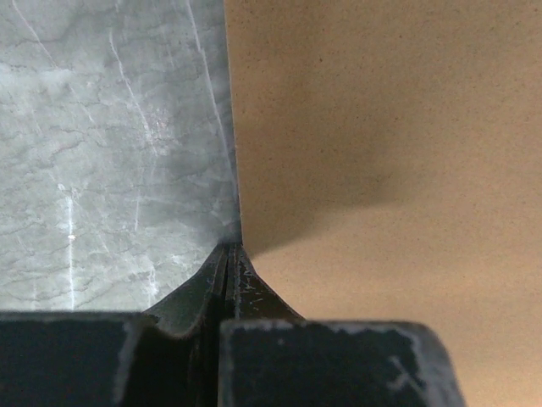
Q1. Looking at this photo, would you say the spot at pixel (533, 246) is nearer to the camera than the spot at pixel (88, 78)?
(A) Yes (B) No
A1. B

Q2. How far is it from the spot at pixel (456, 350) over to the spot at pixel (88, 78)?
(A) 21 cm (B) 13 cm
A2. A

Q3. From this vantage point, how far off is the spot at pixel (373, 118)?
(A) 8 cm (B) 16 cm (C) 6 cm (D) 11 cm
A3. D

